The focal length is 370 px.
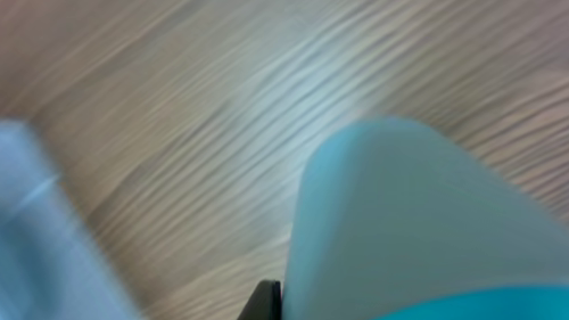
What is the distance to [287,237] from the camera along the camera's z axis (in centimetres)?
32.3

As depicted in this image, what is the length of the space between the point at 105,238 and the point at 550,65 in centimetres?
40.8

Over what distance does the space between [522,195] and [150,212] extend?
0.316 meters

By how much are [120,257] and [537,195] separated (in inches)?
14.56

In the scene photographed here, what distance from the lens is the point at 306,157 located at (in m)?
0.311

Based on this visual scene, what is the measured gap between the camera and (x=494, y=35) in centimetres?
27.5

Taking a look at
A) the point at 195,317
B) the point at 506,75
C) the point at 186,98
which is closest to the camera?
the point at 506,75

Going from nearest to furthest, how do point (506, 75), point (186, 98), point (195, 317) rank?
point (506, 75) → point (186, 98) → point (195, 317)

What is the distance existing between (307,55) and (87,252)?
286mm

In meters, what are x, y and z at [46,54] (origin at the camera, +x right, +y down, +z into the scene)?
(-0.225, -0.100, 0.346)

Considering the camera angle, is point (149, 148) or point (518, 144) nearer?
point (518, 144)

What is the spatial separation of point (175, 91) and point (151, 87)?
24 mm

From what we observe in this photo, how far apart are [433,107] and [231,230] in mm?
199

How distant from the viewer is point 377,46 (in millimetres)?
291

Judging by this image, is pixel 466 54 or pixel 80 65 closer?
pixel 466 54

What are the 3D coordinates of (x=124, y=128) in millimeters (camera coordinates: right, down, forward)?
(-148, -29, 340)

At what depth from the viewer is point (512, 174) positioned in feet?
0.931

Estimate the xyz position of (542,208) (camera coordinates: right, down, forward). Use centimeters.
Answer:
(19.6, 3.7, 27.9)

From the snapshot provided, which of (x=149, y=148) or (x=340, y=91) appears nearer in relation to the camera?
(x=340, y=91)

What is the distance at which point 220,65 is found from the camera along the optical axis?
316 mm

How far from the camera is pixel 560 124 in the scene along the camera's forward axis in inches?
10.77

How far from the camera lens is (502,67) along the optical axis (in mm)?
277

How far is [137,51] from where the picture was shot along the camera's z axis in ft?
1.077
